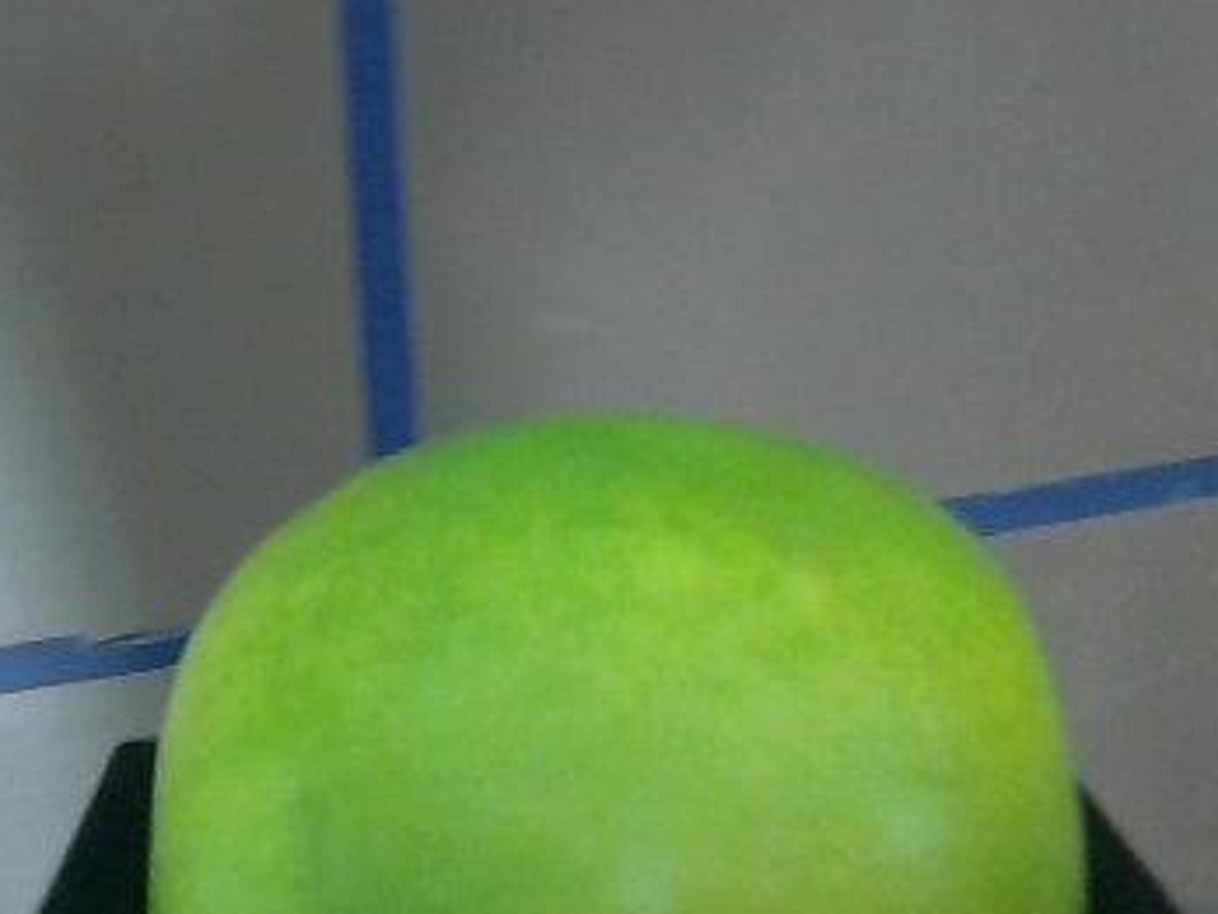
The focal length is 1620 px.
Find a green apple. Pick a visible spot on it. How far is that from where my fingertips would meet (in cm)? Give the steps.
Where the fingertips would meet: at (569, 798), depth ≈ 16.0 cm
Green apple: at (610, 733), depth ≈ 11.9 cm
Ahead = object depth - fingertip depth = 11.9 - 16.0 = -4.1 cm
Right of the fingertips ≈ 0.0 cm
Down from the fingertips ≈ -2.0 cm
Total distance = √(ahead² + right² + down²) = √((-4.1)² + 0.0² + (-2.0)²) = 4.6 cm
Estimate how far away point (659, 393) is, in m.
0.305
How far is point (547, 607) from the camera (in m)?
0.126
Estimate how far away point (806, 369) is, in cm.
30.8
